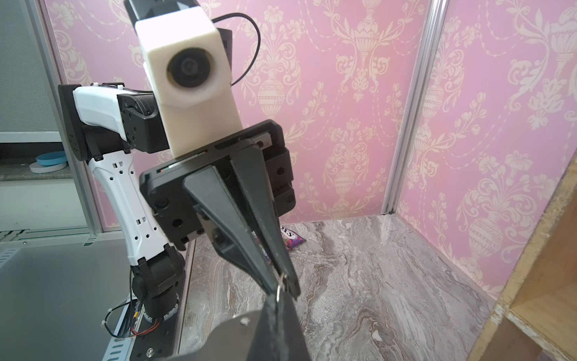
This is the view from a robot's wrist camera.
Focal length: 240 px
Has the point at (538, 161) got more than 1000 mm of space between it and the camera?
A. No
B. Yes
A
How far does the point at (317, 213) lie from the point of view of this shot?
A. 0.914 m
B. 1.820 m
A
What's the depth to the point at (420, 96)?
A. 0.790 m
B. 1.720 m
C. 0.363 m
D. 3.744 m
A
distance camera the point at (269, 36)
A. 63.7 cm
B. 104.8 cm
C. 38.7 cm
A
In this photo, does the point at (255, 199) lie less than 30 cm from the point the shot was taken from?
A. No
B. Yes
B
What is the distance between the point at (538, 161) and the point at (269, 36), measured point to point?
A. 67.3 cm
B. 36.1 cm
A
